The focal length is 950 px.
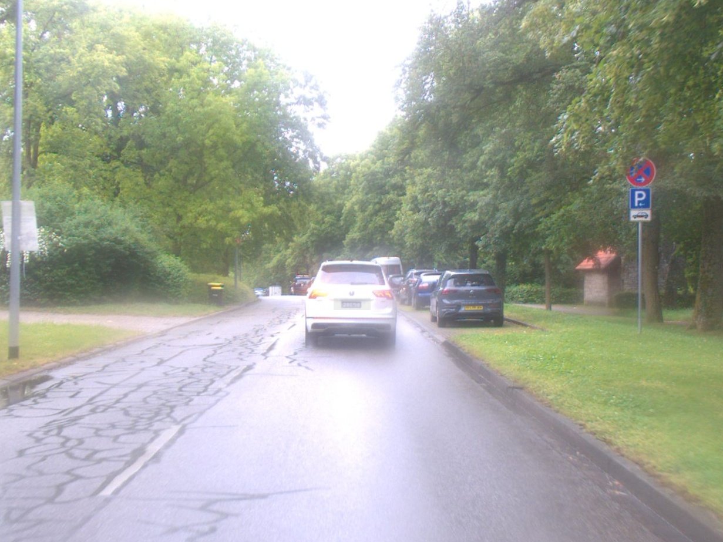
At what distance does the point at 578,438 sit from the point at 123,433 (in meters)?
4.21

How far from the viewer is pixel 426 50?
81.6 ft

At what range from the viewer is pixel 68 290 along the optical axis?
32.2 m

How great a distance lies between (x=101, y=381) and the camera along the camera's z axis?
13961 mm

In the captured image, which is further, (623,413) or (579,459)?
(623,413)

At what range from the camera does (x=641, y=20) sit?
7.91 meters

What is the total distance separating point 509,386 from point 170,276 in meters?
27.6

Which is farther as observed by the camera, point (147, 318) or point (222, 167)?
point (222, 167)

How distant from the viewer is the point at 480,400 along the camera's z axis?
11180 mm

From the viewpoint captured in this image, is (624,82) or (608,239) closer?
(624,82)

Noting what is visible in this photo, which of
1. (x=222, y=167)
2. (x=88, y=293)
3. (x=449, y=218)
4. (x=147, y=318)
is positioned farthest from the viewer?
(x=449, y=218)

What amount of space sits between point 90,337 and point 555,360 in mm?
11249

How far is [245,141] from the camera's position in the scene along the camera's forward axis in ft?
145

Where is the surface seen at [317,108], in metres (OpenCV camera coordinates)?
(-2.28, -8.02, 48.92)

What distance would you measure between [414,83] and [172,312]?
41.3 feet

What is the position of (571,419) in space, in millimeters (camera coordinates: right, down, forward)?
(2000, 1345, 9036)

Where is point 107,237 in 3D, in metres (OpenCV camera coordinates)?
(-8.77, -1.11, 32.72)

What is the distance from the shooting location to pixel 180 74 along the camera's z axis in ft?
146

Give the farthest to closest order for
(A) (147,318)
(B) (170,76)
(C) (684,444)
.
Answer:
1. (B) (170,76)
2. (A) (147,318)
3. (C) (684,444)

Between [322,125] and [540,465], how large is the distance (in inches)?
1649

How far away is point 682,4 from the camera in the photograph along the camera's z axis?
761 cm

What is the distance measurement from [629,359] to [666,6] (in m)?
8.09

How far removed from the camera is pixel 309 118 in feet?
154
